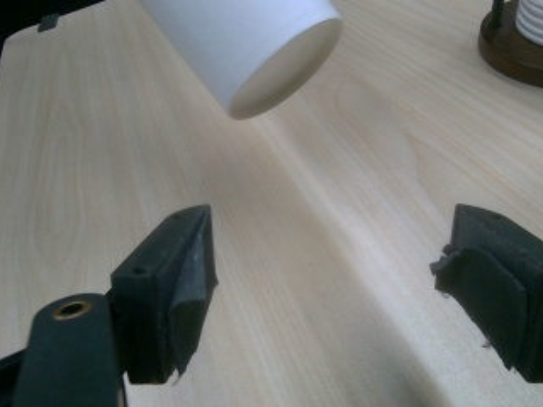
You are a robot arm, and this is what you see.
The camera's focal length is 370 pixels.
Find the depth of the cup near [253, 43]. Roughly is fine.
11 centimeters
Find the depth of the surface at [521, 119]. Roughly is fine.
19 centimeters
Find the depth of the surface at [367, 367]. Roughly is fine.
13 centimeters
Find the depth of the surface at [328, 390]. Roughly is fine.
13 centimeters
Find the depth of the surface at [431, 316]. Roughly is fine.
13 centimeters
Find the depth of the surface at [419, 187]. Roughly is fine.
17 centimeters
